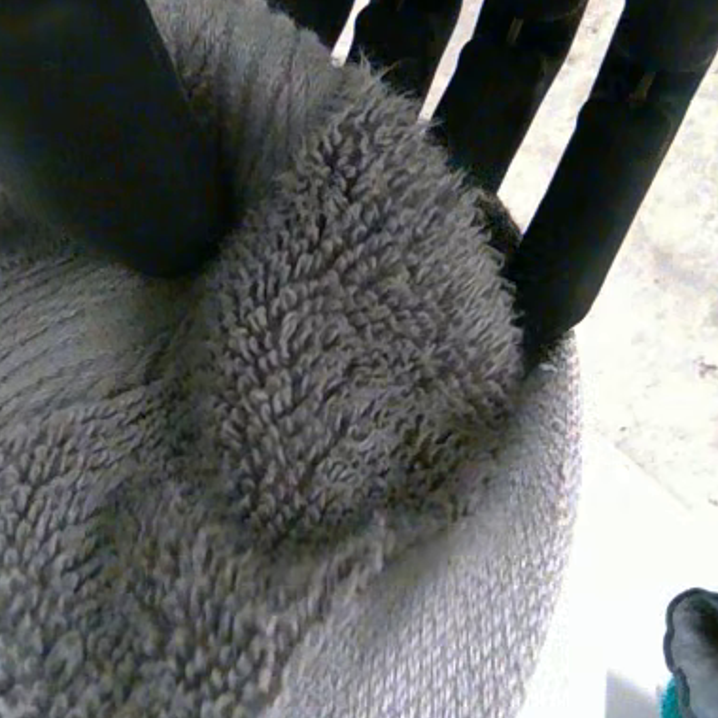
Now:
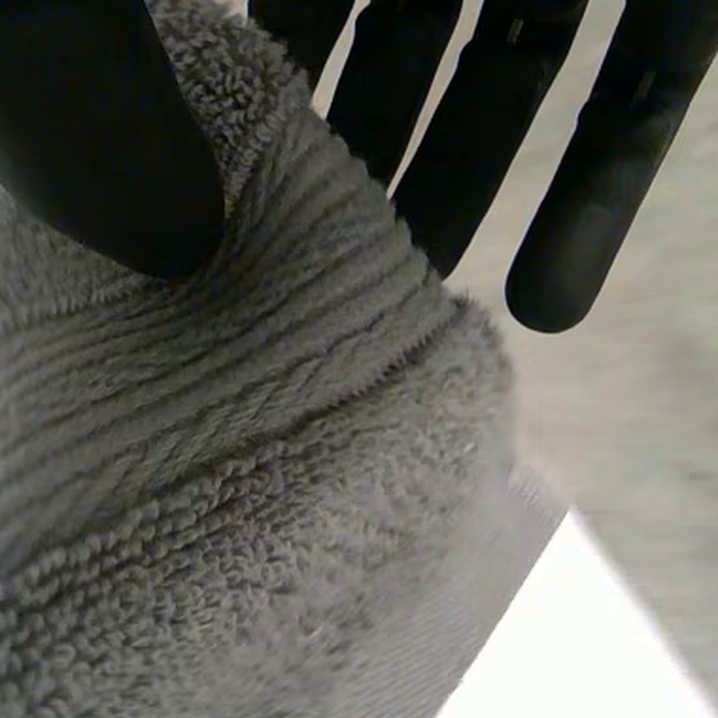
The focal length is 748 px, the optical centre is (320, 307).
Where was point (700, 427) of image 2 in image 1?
[697, 326]
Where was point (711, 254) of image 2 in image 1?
[669, 166]
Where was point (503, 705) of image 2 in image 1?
[605, 609]
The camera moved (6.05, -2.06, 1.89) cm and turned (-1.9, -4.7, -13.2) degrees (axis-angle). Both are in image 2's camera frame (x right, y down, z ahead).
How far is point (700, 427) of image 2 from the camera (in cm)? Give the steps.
In image 1: (697, 326)
Lens distortion: small
Corrected for the turn = (697, 326) rotated by (1.9, 4.7, 13.2) degrees = (764, 398)
Disparity in x = 764 - 700 = 64 px
Pixels from centre = 764 - 320 = 444 px
Depth = (focal length × move right - pixels from centre × move ahead) / disparity = (748 × 6.05 - 444 × 1.89) / 64 = (4525.4 - 839.16) / 64 = 3686.24 / 64 = 57.6 cm
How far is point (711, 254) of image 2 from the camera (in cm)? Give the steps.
In image 1: (669, 166)
Lens distortion: small
Corrected for the turn = (669, 166) rotated by (1.9, 4.7, 13.2) degrees = (776, 229)
Disparity in x = 776 - 711 = 65 px
Pixels from centre = 776 - 320 = 456 px
Depth = (focal length × move right - pixels from centre × move ahead) / disparity = (748 × 6.05 - 456 × 1.89) / 65 = (4525.4 - 861.84) / 65 = 3663.56 / 65 = 56.4 cm
